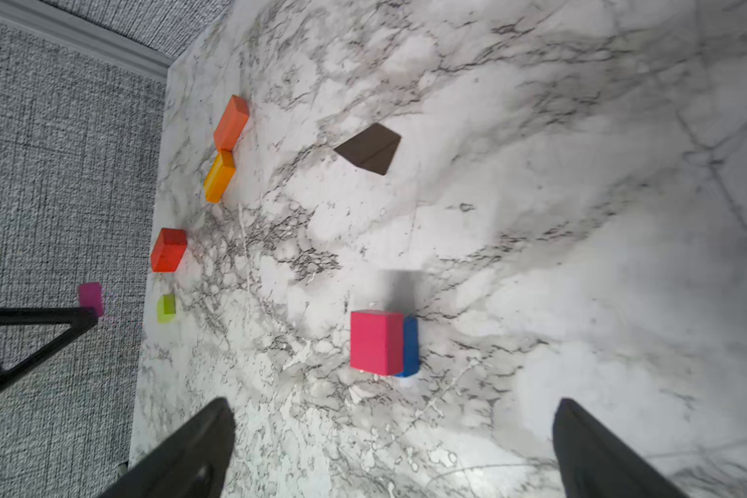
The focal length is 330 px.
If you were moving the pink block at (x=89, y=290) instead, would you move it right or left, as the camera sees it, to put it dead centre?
Right
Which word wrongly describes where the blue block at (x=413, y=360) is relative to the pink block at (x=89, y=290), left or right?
Left
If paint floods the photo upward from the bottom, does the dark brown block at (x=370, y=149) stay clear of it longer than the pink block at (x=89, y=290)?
Yes
